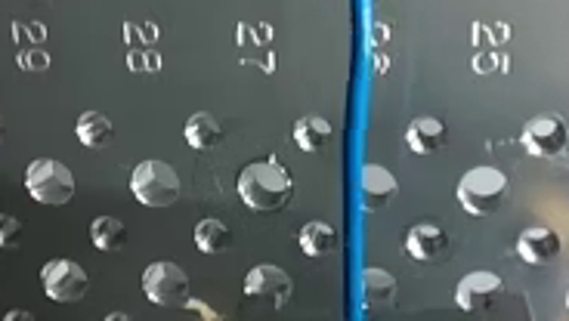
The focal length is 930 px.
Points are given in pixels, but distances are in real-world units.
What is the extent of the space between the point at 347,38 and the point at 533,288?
0.184ft

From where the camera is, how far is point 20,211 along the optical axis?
0.591 ft

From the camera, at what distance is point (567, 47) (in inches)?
5.98

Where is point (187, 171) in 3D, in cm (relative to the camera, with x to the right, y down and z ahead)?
(-1.8, 0.2, 17.1)

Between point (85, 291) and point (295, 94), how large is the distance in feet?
0.19

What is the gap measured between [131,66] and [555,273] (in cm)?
8.4

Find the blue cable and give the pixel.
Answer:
(354, 66)

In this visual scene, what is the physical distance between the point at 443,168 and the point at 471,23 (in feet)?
0.08

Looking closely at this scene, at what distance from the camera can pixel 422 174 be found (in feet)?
0.53

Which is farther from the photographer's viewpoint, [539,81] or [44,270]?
[44,270]

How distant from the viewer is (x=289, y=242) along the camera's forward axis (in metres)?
0.17

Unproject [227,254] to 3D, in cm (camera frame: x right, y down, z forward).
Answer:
(-1.1, 1.8, 17.4)

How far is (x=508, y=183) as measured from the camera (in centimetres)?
16.0

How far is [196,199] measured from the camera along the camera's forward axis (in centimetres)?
17.2

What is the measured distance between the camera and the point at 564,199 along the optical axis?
0.522 feet

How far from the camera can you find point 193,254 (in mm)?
176
